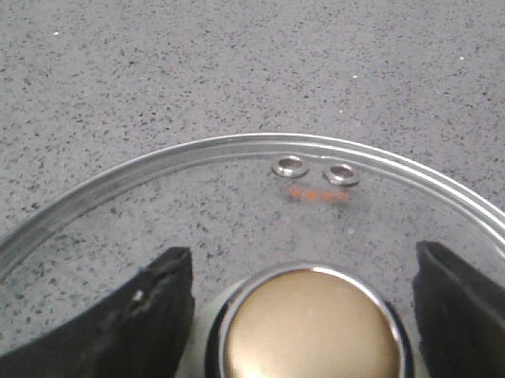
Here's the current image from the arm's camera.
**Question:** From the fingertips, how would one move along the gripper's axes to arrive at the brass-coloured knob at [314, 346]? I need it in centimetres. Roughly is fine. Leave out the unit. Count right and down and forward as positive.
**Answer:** [+0, +1, -1]

